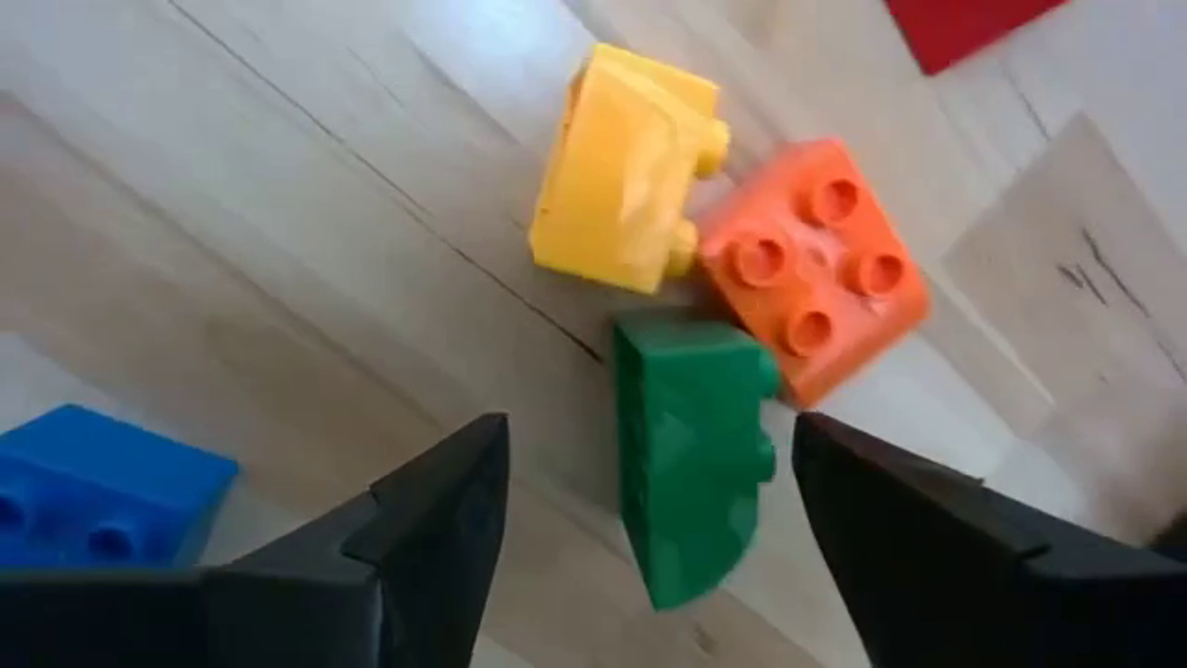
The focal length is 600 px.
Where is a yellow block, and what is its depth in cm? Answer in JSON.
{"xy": [622, 169], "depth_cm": 8.7}
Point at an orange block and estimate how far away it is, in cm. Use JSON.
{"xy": [815, 262], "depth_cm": 10.6}
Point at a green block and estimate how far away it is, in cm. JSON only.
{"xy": [690, 455], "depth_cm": 9.9}
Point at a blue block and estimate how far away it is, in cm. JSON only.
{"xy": [102, 490], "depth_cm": 9.5}
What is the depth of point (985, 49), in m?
0.123
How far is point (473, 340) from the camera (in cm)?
12.1
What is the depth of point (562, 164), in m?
0.084
